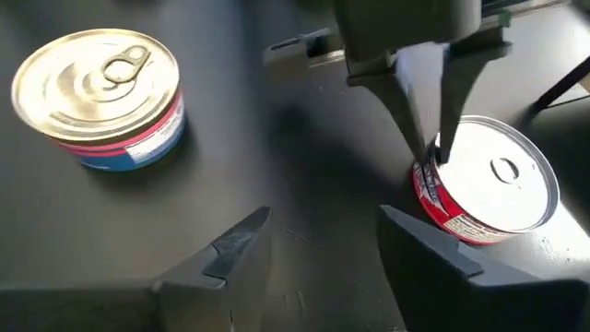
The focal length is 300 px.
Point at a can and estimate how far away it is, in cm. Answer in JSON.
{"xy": [97, 96], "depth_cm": 16.7}
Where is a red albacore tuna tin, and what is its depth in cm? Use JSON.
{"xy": [489, 194], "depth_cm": 17.7}
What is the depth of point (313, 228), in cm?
19.3
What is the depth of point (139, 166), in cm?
19.3
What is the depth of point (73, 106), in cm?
16.1
